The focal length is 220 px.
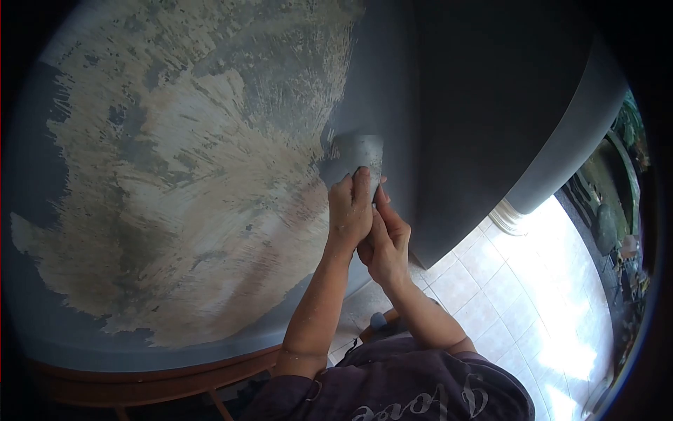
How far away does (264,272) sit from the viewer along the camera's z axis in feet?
1.47

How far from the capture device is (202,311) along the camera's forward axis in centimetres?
42.4

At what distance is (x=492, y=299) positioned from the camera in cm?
116.8

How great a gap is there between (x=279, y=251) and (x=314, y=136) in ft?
0.82

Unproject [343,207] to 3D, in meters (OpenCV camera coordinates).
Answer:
(0.020, -0.016, 0.259)

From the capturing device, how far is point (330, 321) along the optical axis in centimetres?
29.4

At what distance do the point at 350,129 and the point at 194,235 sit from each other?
25.4cm

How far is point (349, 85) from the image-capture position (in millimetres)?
213

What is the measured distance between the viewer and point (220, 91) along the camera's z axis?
0.470 feet

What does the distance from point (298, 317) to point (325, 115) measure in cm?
27.9

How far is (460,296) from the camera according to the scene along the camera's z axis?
1.28 meters

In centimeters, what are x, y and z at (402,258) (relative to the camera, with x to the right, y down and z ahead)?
(9.4, 4.8, 25.6)

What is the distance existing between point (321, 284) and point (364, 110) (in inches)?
9.41

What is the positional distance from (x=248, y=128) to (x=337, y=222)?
0.15 m

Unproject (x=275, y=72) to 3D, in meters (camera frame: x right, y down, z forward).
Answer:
(-0.047, -0.134, 0.158)

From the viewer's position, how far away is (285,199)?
1.013 feet

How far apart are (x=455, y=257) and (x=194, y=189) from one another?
5.312 feet

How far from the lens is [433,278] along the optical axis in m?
1.38
